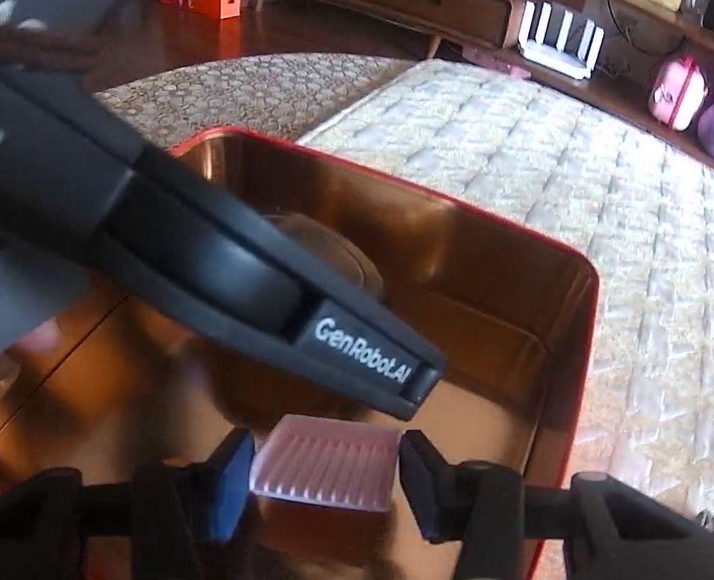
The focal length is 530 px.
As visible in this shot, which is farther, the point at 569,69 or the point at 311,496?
the point at 569,69

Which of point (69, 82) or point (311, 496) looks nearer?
point (69, 82)

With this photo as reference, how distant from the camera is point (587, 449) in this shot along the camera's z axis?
0.20 meters

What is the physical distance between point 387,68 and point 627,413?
378mm

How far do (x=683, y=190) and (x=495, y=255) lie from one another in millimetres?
286

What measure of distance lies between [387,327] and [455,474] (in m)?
0.03

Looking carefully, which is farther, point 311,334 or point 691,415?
point 691,415

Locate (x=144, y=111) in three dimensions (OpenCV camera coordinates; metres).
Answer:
(-0.163, -0.141, 0.375)

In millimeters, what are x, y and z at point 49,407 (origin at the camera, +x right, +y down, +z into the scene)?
(-121, 46, 182)

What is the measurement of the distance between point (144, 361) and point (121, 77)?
1676 millimetres

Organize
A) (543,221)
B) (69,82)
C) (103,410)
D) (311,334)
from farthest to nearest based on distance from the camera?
(543,221)
(103,410)
(311,334)
(69,82)

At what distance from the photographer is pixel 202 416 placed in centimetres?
19.3

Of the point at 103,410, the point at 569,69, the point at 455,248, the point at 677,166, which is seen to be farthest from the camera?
the point at 569,69

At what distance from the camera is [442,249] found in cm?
22.6

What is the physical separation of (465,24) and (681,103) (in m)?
0.71

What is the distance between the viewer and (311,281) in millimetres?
82

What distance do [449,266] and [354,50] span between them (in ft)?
5.58

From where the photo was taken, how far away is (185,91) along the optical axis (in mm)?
403

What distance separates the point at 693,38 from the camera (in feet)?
3.81

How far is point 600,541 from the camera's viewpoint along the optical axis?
0.07m

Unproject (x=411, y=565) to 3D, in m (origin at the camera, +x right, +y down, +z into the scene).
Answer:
(0.019, 0.091, 0.160)

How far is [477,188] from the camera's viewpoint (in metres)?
0.33

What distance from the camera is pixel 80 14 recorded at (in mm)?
54
